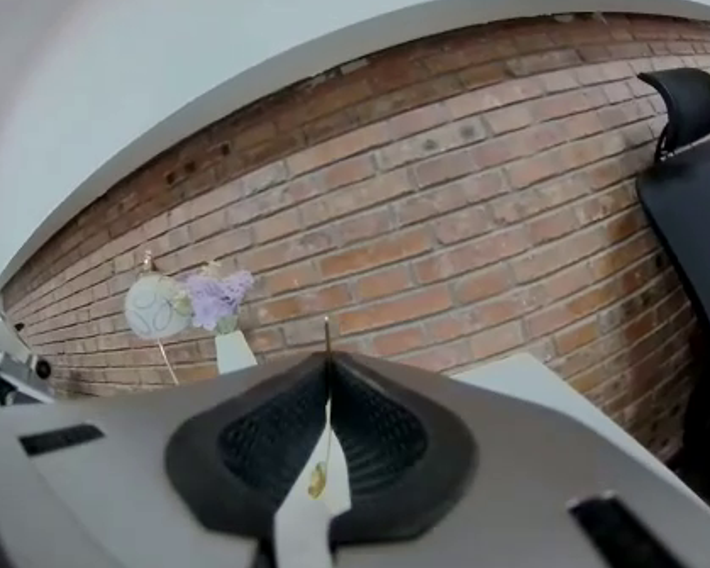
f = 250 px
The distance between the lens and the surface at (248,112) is 20.0 inches.
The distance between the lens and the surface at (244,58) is 13.7 inches.
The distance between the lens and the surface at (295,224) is 20.8 inches.
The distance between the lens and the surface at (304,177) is 20.3 inches.
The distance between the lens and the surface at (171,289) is 17.1 inches.
